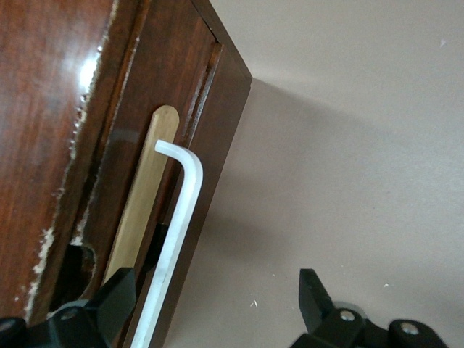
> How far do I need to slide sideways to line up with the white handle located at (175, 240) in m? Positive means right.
-0.025
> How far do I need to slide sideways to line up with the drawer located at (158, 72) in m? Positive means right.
-0.031
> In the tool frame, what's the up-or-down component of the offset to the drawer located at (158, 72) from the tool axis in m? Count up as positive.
+0.119
